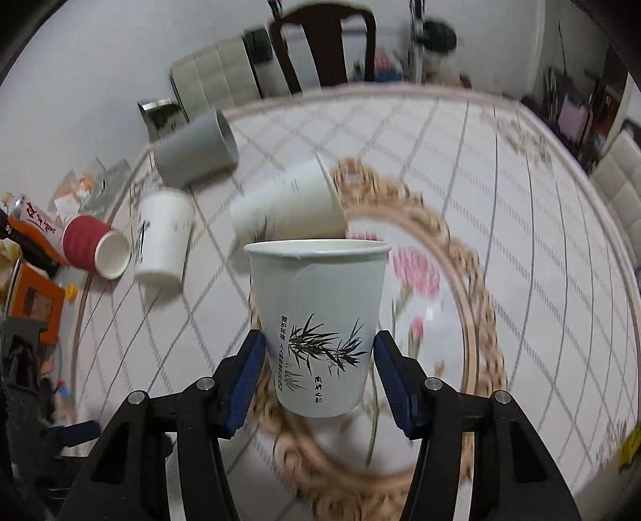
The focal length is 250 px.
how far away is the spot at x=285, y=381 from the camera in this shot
11.0 centimeters

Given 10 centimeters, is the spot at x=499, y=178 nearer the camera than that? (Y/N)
N

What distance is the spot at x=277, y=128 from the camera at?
34.4 centimeters

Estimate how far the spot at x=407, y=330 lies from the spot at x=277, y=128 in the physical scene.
34.7 centimeters

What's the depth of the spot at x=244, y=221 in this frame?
19.6 centimeters

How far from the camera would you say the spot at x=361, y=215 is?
24.1 centimeters

